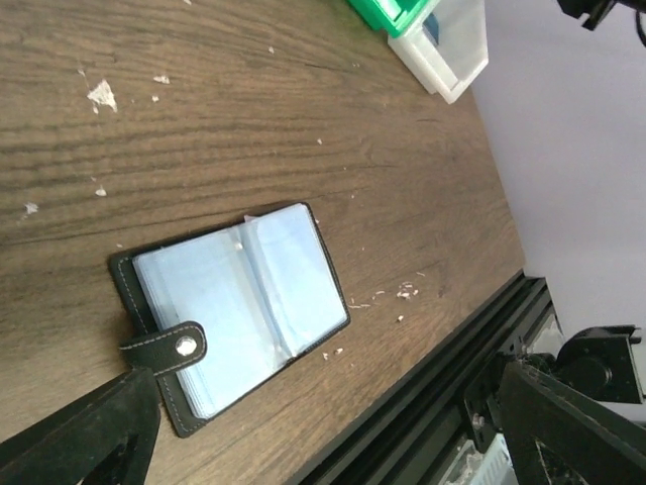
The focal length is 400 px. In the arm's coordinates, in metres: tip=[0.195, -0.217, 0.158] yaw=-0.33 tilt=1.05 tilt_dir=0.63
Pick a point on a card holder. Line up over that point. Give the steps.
Card holder: at (242, 303)
Where the gripper would land: (118, 391)
Gap right in the image ≈ 0.061 m
Gap up in the image ≈ 0.051 m
Image right, in the arm's axes = (cos(yaw), sin(yaw)) = (cos(-0.33), sin(-0.33)) = (0.946, -0.324)
Image up, in the arm's axes = (-sin(yaw), cos(yaw)) = (0.324, 0.946)
Move = gap right × image right + gap up × image up = 0.061 × (0.946, -0.324) + 0.051 × (0.324, 0.946) = (0.074, 0.028) m
Target = tip + move = (0.195, -0.217) + (0.074, 0.028) = (0.269, -0.189) m
Distance to move = √(0.074² + 0.028²) = 0.079 m
Already lined up (within 0.02 m)? 0.079 ≥ 0.02, so no
